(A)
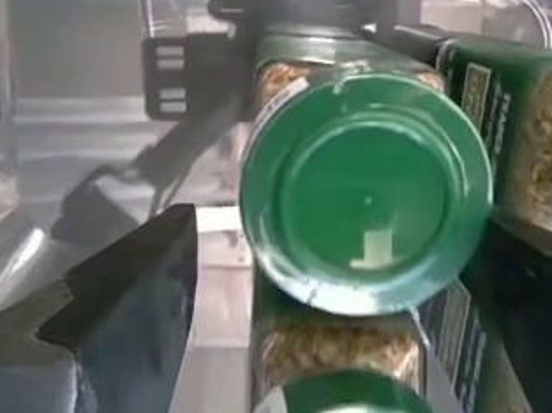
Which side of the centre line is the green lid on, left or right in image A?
right
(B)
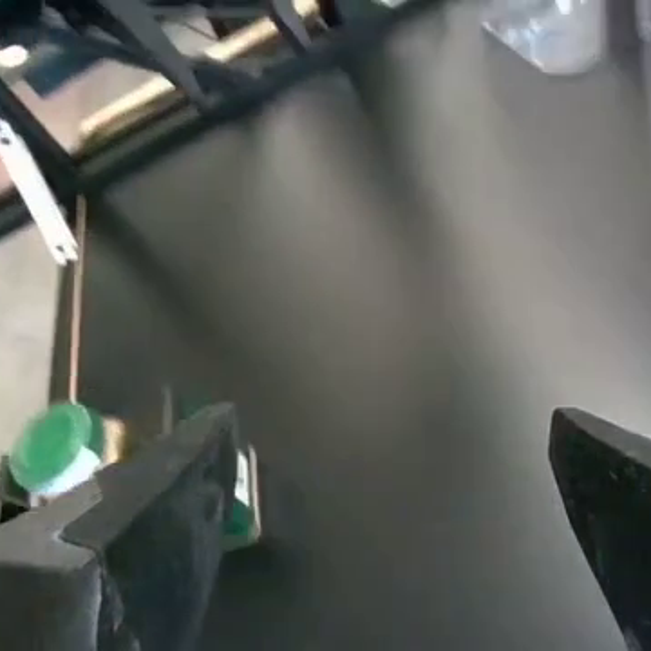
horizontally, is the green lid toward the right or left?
left
